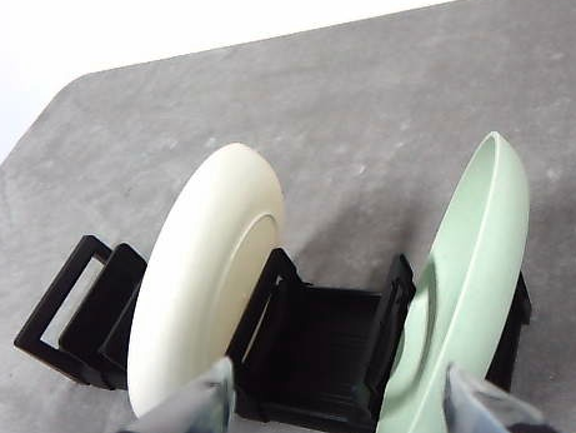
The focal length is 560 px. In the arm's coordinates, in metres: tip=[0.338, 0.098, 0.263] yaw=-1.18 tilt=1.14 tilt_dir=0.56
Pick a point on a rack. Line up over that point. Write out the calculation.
Rack: pixel (304, 346)
Where the gripper would land: below the image
Error right in the image: about -0.113 m
Error up in the image: about 0.187 m
Image right, in the arm's axes = (cos(yaw), sin(yaw)) = (cos(-1.18), sin(-1.18)) = (0.381, -0.925)
Image up, in the arm's axes = (-sin(yaw), cos(yaw)) = (0.925, 0.381)
Move = error right * image right + error up * image up = -0.113 * (0.381, -0.925) + 0.187 * (0.925, 0.381) = (0.130, 0.176) m
Target = tip + move = (0.338, 0.098) + (0.130, 0.176) = (0.468, 0.274) m
Distance to move = sqrt(0.130^2 + 0.176^2) = 0.219 m
Lined up before the move (within 0.02 m)? 0.219 >= 0.02, so no
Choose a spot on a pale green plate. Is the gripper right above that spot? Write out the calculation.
Pale green plate: pixel (461, 308)
Where the gripper would land: below the image
Error right in the image: about 0.026 m
Error up in the image: about 0.066 m
Image right, in the arm's axes = (cos(yaw), sin(yaw)) = (cos(-1.18), sin(-1.18)) = (0.381, -0.925)
Image up, in the arm's axes = (-sin(yaw), cos(yaw)) = (0.925, 0.381)
Move = error right * image right + error up * image up = 0.026 * (0.381, -0.925) + 0.066 * (0.925, 0.381) = (0.071, 0.001) m
Target = tip + move = (0.338, 0.098) + (0.071, 0.001) = (0.409, 0.099) m
Distance to move = sqrt(0.071^2 + 0.001^2) = 0.071 m
Lined up (within 0.02 m)? 0.071 >= 0.02, so no
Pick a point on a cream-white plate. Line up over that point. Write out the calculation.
Cream-white plate: pixel (200, 289)
Where the gripper would land: below the image
Error right in the image: about -0.113 m
Error up in the image: about 0.130 m
Image right, in the arm's axes = (cos(yaw), sin(yaw)) = (cos(-1.18), sin(-1.18)) = (0.381, -0.925)
Image up, in the arm's axes = (-sin(yaw), cos(yaw)) = (0.925, 0.381)
Move = error right * image right + error up * image up = -0.113 * (0.381, -0.925) + 0.130 * (0.925, 0.381) = (0.077, 0.154) m
Target = tip + move = (0.338, 0.098) + (0.077, 0.154) = (0.415, 0.252) m
Distance to move = sqrt(0.077^2 + 0.154^2) = 0.172 m
Lined up before the move (within 0.02 m)? 0.172 >= 0.02, so no
